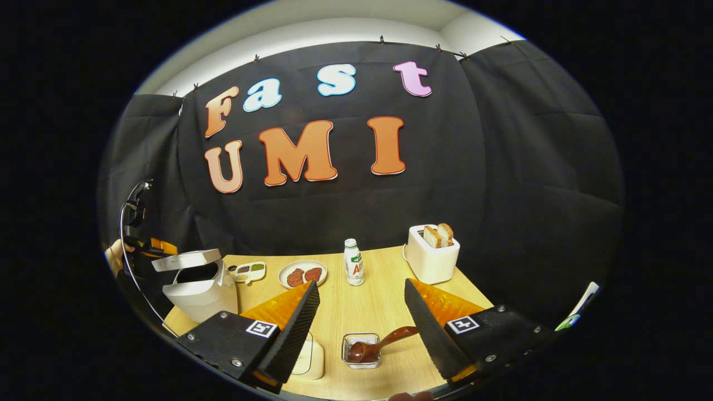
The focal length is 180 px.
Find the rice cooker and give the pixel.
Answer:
(197, 287)

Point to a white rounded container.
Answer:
[312,360]

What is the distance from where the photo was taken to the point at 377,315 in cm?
39.5

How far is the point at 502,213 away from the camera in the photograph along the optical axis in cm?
66.5

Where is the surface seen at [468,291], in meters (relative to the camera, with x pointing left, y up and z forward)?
(-0.343, -0.309, 0.404)

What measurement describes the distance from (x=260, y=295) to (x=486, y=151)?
126.9 centimetres

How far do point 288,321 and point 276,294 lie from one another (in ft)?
1.86

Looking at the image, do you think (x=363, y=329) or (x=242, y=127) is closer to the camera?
(x=363, y=329)

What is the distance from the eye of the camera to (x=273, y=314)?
0.258 feet

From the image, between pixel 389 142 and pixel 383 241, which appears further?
pixel 383 241

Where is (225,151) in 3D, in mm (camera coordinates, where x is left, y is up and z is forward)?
(696, 310, 696)

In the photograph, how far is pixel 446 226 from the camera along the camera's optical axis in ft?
1.60

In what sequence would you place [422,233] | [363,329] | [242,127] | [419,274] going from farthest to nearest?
[242,127], [422,233], [419,274], [363,329]

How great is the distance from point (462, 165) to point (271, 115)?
1.00 meters

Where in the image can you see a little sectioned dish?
(249, 272)

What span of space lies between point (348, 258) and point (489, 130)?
967 millimetres

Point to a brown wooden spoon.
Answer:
(382, 343)

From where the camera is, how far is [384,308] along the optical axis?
0.42m

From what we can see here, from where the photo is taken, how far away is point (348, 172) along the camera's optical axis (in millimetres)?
800

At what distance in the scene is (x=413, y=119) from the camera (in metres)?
0.73

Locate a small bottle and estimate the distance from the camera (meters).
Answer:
(353, 270), 0.520 meters

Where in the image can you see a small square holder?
[360, 351]

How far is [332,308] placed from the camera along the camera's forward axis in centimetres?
43.9
